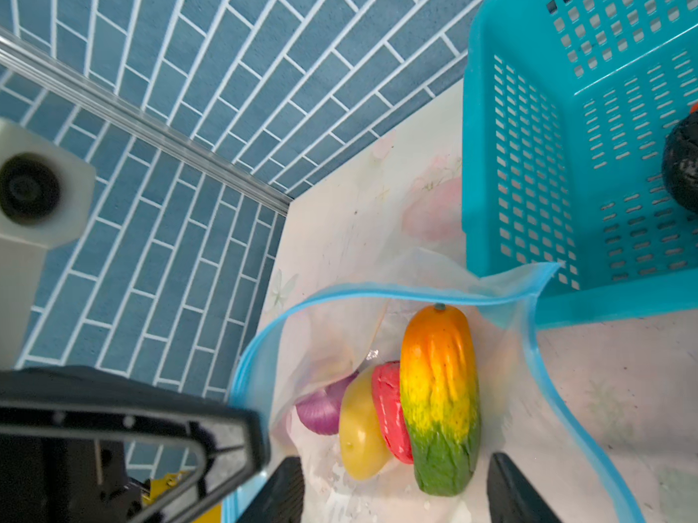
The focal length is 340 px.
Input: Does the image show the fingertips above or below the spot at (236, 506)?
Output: above
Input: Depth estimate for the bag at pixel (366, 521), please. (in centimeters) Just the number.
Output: 31.8
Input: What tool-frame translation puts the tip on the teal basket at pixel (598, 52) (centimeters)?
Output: right: 17.4 / up: 12.0 / forward: 26.1
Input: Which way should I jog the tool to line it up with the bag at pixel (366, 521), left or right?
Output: left
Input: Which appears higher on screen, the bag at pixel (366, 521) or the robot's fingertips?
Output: the robot's fingertips
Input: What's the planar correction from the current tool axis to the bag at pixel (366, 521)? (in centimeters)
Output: left: 2.0 / down: 24.6
